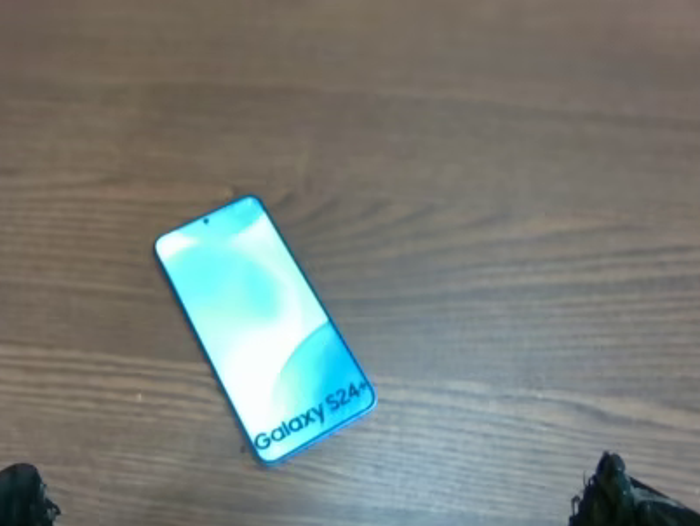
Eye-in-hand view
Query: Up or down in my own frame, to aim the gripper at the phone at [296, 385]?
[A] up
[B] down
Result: B
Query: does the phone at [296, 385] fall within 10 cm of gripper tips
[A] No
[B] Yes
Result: A
